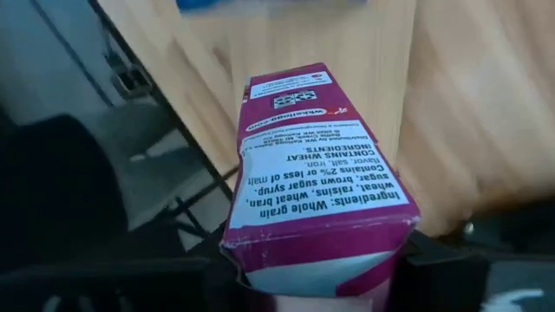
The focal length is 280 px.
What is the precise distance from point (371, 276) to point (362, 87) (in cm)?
23.7

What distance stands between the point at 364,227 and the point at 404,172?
0.301 metres

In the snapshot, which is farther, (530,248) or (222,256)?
(530,248)

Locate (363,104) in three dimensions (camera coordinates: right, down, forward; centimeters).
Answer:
(8.0, -5.2, 27.9)

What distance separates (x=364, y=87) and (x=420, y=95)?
2.73 inches

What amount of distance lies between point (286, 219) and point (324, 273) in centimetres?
1.5

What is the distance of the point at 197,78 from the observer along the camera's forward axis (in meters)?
0.431

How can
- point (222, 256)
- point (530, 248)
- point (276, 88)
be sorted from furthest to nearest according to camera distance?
1. point (530, 248)
2. point (276, 88)
3. point (222, 256)

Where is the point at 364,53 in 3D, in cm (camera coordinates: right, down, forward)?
(7.5, -9.6, 26.0)

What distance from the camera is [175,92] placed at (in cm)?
46.5

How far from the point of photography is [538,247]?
0.829 ft

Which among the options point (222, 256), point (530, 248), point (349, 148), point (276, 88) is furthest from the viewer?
point (530, 248)

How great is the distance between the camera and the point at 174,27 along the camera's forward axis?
413 mm

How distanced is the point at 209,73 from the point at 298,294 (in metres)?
0.401

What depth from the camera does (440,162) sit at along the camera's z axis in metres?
0.311

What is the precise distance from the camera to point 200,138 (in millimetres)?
479

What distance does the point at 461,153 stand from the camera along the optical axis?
0.975ft

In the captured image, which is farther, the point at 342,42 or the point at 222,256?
the point at 342,42

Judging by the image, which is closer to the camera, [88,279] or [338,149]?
[88,279]

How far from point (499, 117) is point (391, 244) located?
0.928 feet

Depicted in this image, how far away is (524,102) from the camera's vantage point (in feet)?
0.840

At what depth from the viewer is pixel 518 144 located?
0.270m

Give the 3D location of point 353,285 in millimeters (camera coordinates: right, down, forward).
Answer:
(16, 30, 64)
